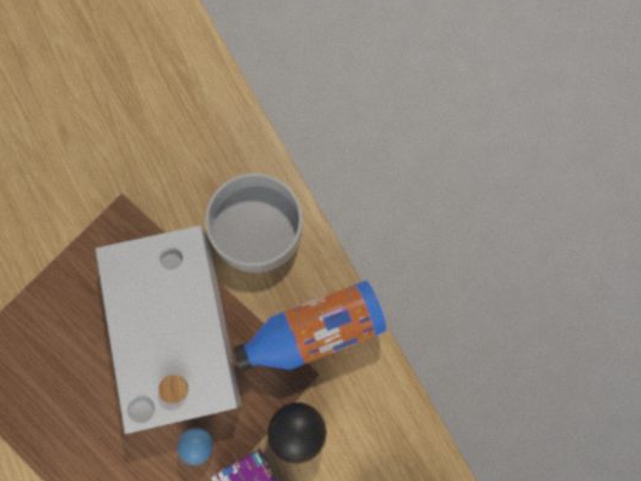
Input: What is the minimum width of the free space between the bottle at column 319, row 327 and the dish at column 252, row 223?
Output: Around 6.0 centimeters.
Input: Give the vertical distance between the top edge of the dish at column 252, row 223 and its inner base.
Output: Around 3.3 centimeters.
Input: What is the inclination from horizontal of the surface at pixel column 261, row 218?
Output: Around 0°.
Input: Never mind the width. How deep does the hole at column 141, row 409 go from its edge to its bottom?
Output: Around 0.9 centimeters.
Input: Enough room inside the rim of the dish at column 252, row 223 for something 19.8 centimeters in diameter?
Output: Nope.
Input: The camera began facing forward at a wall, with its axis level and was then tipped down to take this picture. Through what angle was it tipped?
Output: Around 74°.
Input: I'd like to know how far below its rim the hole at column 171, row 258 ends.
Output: Around 0.9 centimeters.
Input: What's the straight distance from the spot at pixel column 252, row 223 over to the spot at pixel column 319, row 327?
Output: Around 17.3 centimeters.
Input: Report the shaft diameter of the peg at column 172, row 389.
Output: Around 3.1 centimeters.
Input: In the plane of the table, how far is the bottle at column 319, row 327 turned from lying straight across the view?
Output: Around 21°.
